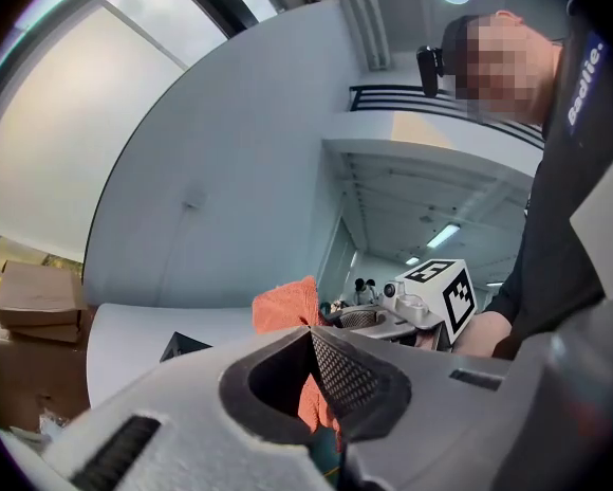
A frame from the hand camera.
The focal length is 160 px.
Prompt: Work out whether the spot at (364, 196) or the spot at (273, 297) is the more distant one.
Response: the spot at (364, 196)

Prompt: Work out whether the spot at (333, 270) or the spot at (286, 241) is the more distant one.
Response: the spot at (333, 270)

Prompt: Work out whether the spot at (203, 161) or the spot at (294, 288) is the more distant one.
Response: the spot at (203, 161)

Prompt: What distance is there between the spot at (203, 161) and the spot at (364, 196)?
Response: 243.6 cm

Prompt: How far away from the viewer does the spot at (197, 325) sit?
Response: 52.4 cm

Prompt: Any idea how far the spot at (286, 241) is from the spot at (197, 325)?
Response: 94.6 cm

